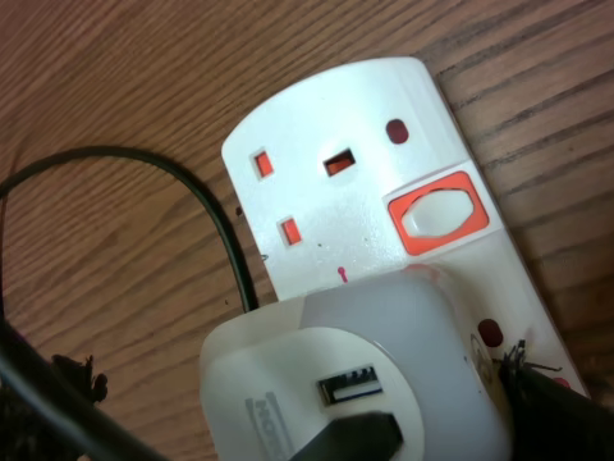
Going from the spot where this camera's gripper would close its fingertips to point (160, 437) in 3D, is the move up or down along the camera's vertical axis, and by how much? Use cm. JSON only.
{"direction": "down", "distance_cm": 6.1}

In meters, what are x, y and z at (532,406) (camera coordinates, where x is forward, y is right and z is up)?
(0.082, 0.044, -0.034)

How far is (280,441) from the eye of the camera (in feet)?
0.290

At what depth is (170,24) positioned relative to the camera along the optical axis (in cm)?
17.0

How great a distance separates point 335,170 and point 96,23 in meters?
0.153

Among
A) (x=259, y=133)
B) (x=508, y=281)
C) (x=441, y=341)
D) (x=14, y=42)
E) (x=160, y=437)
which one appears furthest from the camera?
(x=14, y=42)

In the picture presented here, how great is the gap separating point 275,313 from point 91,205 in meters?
0.148

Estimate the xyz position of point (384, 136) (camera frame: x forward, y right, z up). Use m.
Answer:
(0.108, 0.020, 0.024)

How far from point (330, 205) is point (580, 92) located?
0.072 meters

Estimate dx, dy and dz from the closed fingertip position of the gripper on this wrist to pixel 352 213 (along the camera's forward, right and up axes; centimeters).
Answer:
(1.7, 1.5, 3.9)

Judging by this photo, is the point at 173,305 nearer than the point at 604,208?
No

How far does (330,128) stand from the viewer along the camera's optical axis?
0.114 meters

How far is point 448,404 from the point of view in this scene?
74 millimetres

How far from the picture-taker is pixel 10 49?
22.2cm

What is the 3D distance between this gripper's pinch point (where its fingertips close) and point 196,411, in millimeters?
104

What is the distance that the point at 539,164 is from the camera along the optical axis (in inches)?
4.56

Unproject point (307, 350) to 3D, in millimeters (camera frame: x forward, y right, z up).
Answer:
(84, 0, -24)

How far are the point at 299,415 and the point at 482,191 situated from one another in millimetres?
69

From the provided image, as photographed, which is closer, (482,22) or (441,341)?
(441,341)

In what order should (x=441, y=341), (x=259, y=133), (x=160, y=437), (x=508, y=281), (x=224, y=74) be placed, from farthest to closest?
(x=160, y=437) → (x=224, y=74) → (x=259, y=133) → (x=508, y=281) → (x=441, y=341)

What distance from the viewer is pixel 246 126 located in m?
0.127

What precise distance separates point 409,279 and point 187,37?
0.140 metres

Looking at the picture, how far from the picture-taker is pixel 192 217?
0.172m

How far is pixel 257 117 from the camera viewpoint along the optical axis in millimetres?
125

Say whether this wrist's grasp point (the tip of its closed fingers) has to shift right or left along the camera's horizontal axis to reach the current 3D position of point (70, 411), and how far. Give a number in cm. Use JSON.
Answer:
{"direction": "left", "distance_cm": 2.7}

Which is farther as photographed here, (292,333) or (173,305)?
(173,305)

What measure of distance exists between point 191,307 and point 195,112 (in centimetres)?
8.2
